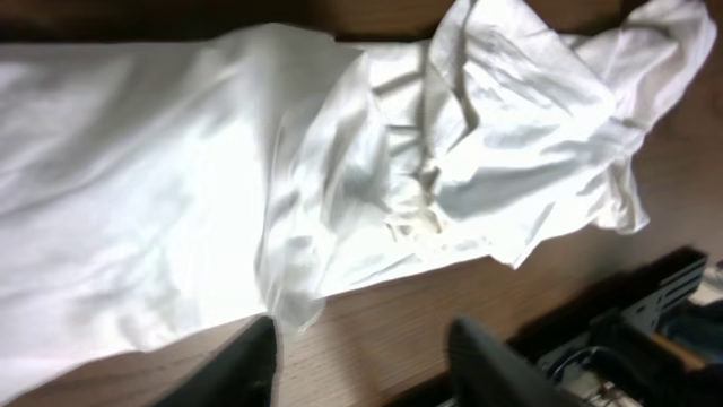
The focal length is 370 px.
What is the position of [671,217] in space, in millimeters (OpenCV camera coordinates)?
(360, 15, 426)

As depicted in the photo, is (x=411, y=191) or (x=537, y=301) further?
(x=537, y=301)

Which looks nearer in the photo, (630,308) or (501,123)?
(501,123)

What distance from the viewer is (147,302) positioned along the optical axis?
0.547 ft

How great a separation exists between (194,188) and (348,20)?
0.384 feet

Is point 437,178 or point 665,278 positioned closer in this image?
point 437,178

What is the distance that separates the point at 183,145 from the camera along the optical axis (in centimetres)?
14.8

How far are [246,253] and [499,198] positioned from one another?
6.22 inches

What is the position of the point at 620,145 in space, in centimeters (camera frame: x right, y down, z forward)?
(20.5, -4.7, 29.1)

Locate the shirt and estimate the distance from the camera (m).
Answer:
(170, 204), 0.155 m

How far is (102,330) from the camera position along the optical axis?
160 millimetres

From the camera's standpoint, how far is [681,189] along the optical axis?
0.413 metres

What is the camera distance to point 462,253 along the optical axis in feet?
0.931

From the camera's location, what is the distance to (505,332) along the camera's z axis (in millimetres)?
360

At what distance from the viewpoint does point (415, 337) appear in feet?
1.001

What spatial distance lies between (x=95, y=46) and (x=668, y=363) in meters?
0.476

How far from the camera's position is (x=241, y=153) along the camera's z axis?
159mm
